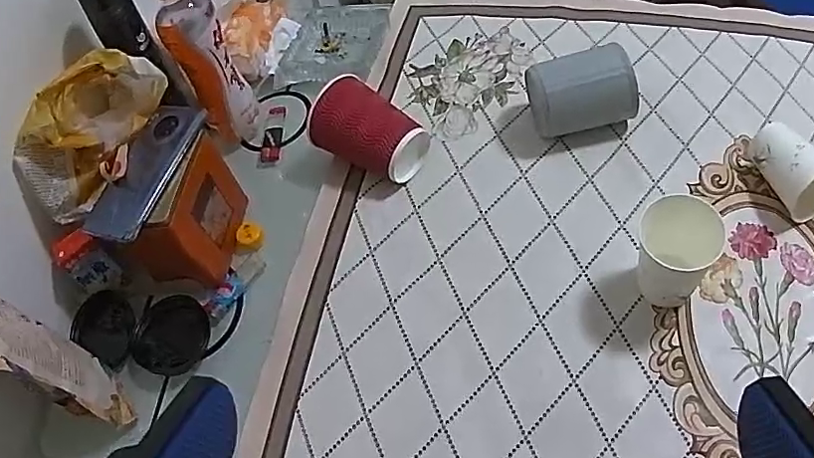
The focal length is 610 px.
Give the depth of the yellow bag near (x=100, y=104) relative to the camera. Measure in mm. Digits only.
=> 541
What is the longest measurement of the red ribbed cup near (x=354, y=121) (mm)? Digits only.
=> 128
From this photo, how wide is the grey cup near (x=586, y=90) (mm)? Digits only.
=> 80
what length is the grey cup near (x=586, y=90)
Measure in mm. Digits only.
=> 114
